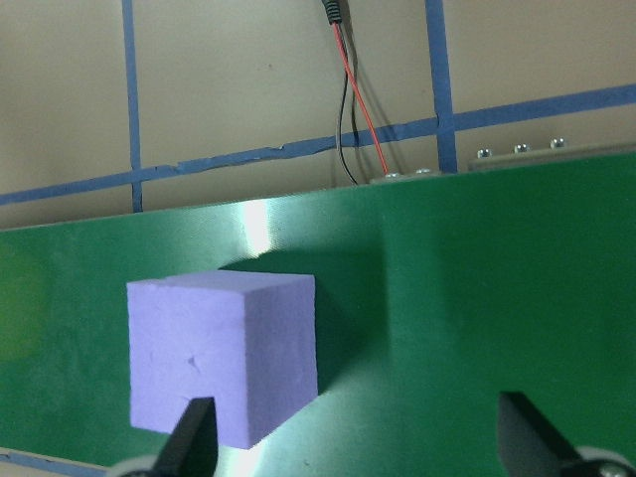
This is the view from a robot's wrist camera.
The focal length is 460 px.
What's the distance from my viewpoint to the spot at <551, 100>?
~9.6 in.
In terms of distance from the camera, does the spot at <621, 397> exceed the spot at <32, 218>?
No.
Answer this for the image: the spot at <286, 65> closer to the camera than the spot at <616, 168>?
No.
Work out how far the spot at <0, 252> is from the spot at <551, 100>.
~14.3 in.
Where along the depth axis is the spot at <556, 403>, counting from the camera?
~7.2 in.
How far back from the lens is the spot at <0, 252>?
~12.6 in.
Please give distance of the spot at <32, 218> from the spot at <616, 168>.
~17.3 in.
